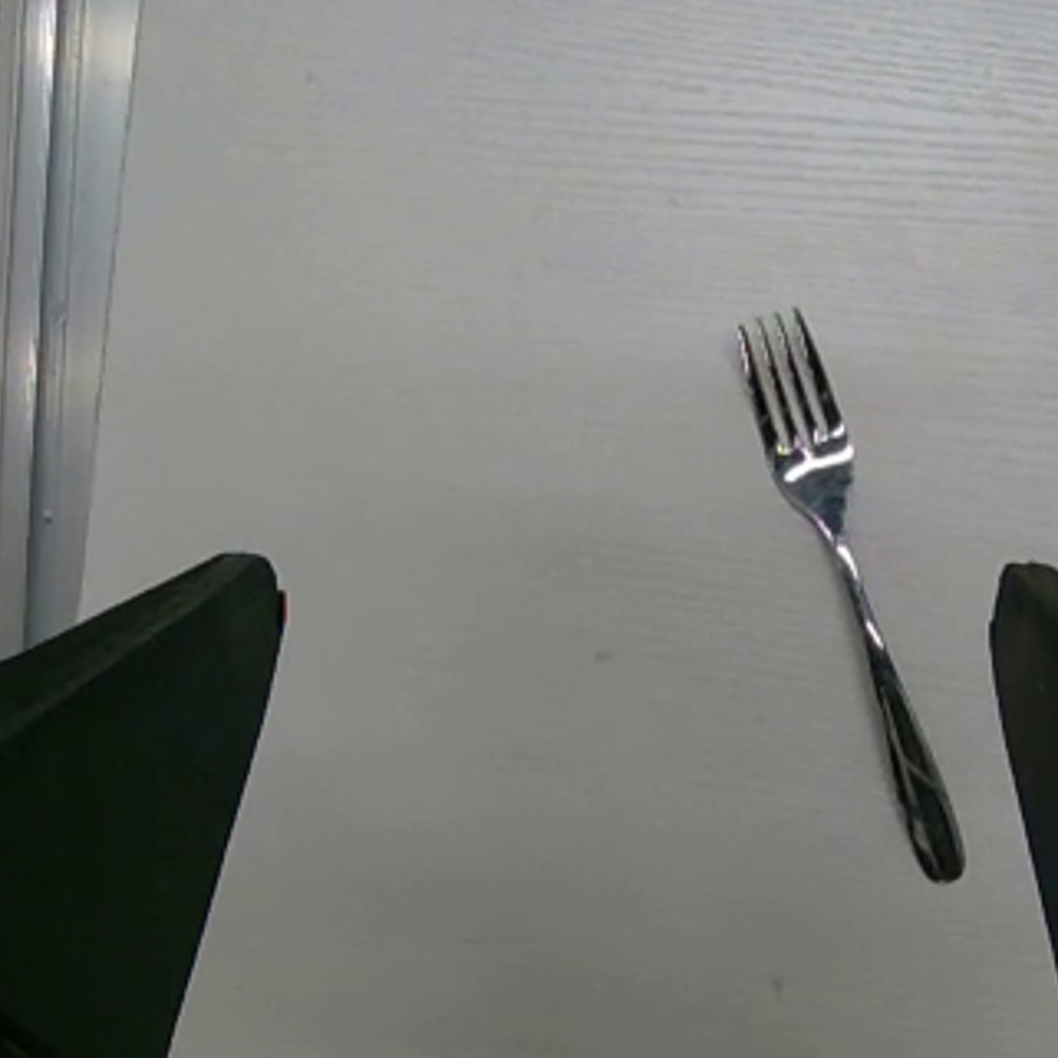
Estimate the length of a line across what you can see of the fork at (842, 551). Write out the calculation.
Actual size ≈ 16.6 cm
Edges: (765, 318), (952, 881)
Size in the image = √((952 - 765)² + (881 - 318)²) = 593 px
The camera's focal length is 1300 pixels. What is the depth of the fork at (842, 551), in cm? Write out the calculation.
Depth = focal length × actual size / size in the image = 1300 × 16.6 / 593 = 36.4 cm
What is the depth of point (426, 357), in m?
0.37
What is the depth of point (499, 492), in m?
0.37
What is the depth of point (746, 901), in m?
0.36
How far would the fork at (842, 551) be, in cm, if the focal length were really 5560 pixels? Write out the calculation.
Depth = focal length × actual size / size in the image = 5560 × 16.6 / 593 = 155.6 cm
